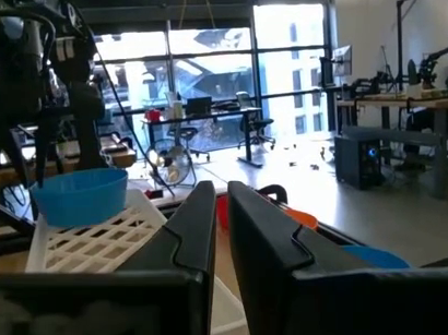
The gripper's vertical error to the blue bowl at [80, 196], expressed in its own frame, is 0.144 meters down.
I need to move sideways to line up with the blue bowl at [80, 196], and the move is 0.138 meters left.
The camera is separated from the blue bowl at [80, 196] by 0.397 meters.
